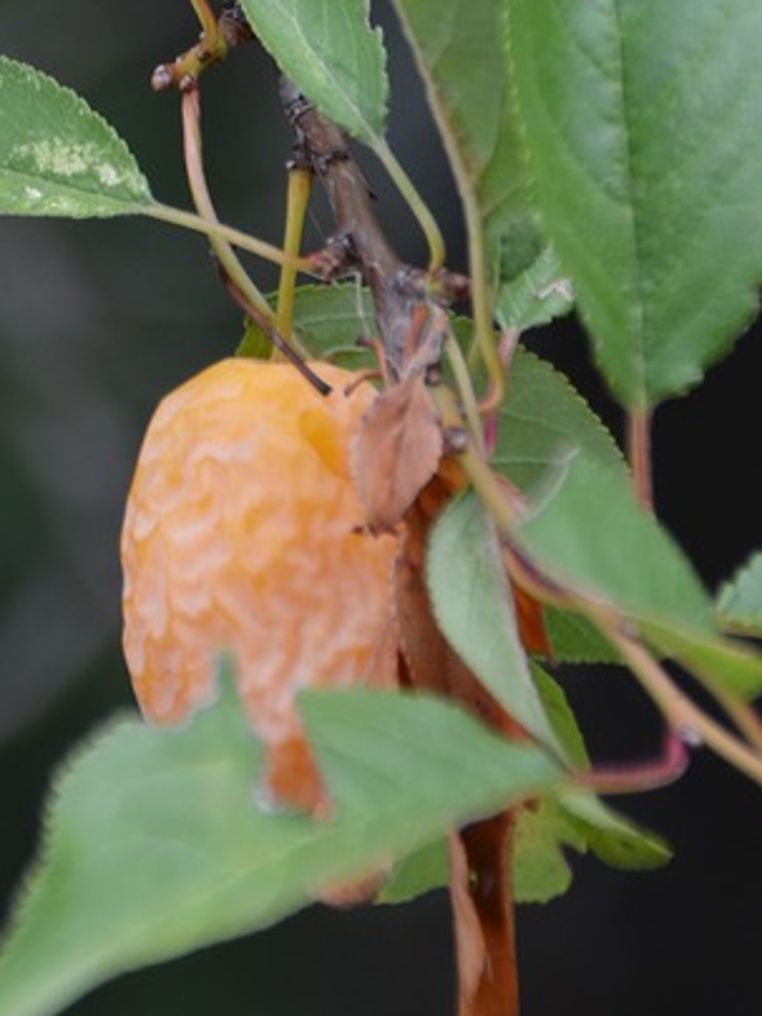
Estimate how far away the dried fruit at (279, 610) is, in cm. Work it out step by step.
Endpoints: (287, 362), (287, 806)
Actual size ≈ 2.9 cm
Size in the image = 806 - 362 = 444 px
Focal length ≈ 9410 px
Depth = focal length · actual size / size in the image = 9410 · 2.9 / 444 = 61.5 cm
